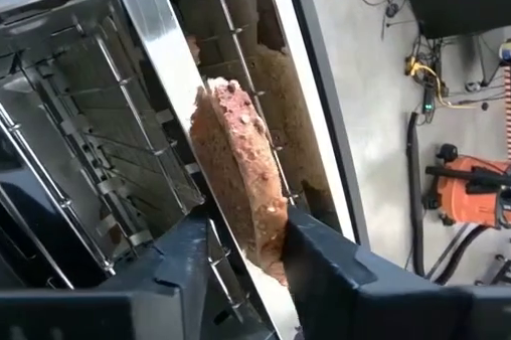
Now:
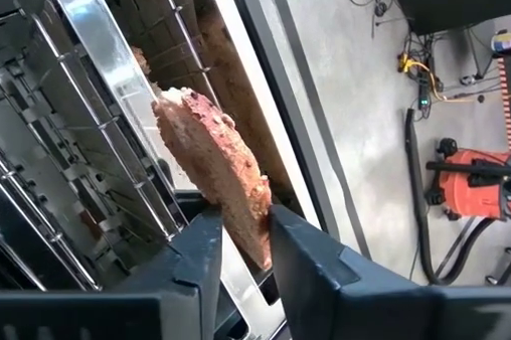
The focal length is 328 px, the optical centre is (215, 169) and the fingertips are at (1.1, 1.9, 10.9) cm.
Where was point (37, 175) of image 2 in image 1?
[71, 187]
